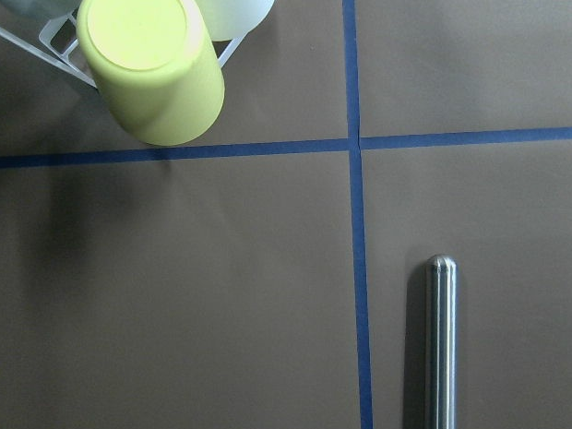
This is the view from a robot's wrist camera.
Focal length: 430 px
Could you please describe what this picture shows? It shows a grey surface divided by blue lines, with a yellow-green cup-like object and white items on a pale rack at the upper left, and a shiny metal rod at the lower right.
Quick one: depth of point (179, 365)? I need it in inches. 14.1
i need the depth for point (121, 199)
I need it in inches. 14.1
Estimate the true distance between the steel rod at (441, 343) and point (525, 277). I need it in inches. 3.4
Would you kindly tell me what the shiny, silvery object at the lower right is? It looks like a smooth metal rod with a rounded end.
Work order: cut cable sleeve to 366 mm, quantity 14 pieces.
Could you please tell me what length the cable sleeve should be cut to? The cable sleeve should be cut to 366 mm.
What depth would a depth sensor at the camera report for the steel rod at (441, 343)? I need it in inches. 13.2
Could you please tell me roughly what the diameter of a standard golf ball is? A standard golf ball is about 43 mm in diameter.
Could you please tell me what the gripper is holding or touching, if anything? No gripper fingers are visible in the photo, so I can't see it holding or touching anything.
